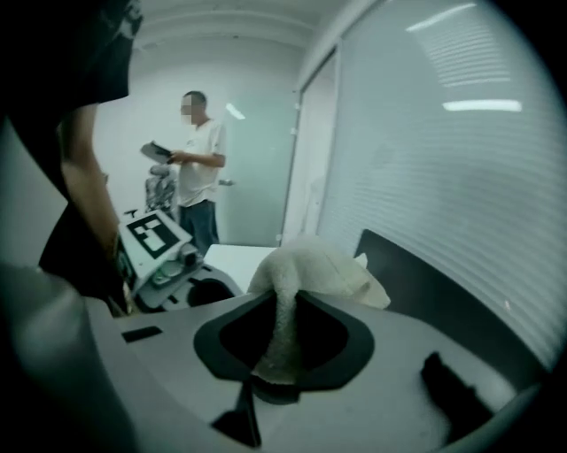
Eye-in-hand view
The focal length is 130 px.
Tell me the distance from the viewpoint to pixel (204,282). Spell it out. fifteen centimetres
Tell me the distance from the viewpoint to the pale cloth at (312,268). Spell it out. eleven centimetres
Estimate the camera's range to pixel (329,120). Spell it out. one hundred seventy-three centimetres
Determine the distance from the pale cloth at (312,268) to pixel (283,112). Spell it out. two hundred twenty-one centimetres
